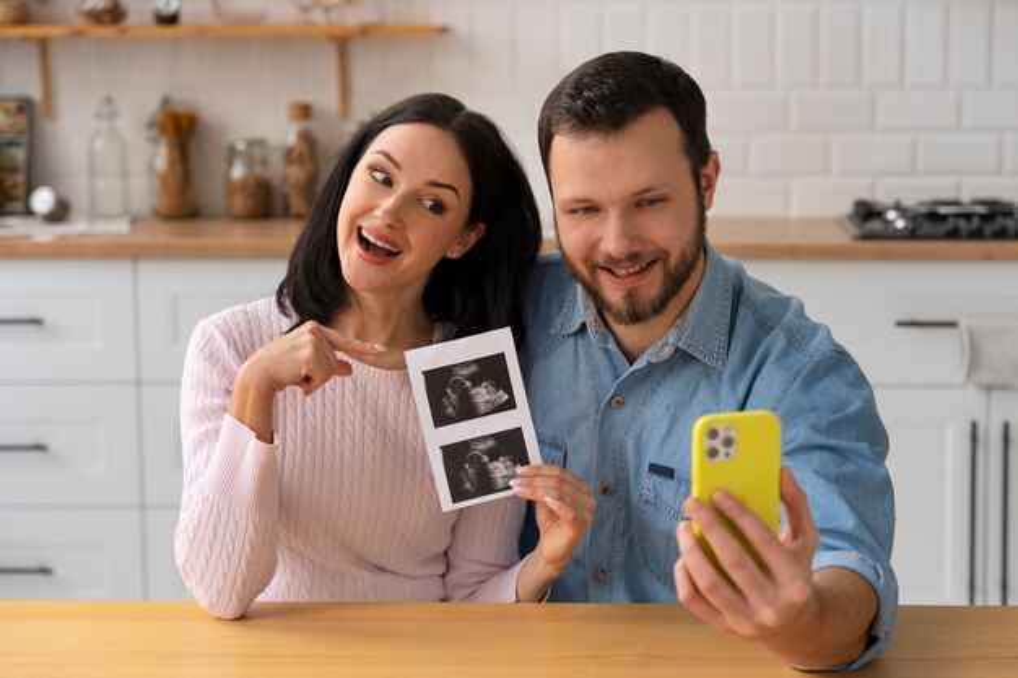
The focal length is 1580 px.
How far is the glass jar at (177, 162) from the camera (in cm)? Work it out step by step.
Edges: (174, 108), (175, 219)
Physical span ≈ 30.6 cm
Span in pixels = √((175 - 174)² + (219 - 108)²) = 111 px
Distance = focal length × physical span / span in pixels = 1580 × 30.6 / 111 = 435.6 cm
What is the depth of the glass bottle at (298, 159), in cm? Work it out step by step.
Edges: (300, 101), (300, 218)
Physical span ≈ 32.0 cm
Span in pixels = 218 - 101 = 117 px
Distance = focal length × physical span / span in pixels = 1580 × 32.0 / 117 = 432.1 cm
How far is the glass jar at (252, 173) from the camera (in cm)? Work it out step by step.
Edges: (250, 138), (250, 218)
Physical span ≈ 22.2 cm
Span in pixels = 218 - 138 = 80 px
Distance = focal length × physical span / span in pixels = 1580 × 22.2 / 80 = 438.4 cm
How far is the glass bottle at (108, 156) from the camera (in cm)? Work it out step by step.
Edges: (106, 94), (108, 217)
Physical span ≈ 34.1 cm
Span in pixels = √((108 - 106)² + (217 - 94)²) = 123 px
Distance = focal length × physical span / span in pixels = 1580 × 34.1 / 123 = 438.0 cm
